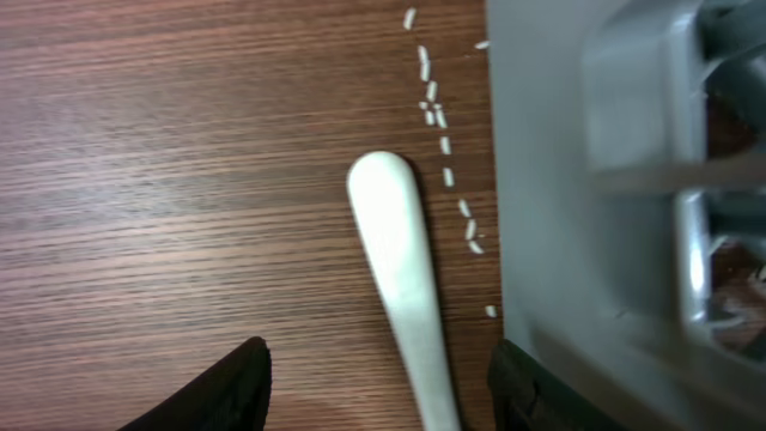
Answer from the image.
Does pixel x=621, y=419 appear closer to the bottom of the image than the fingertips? yes
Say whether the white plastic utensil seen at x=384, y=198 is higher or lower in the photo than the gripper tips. higher
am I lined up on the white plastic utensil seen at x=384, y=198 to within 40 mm yes
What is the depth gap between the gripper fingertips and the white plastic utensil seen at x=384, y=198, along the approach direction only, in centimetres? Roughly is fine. 5 cm
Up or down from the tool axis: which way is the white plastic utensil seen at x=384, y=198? up
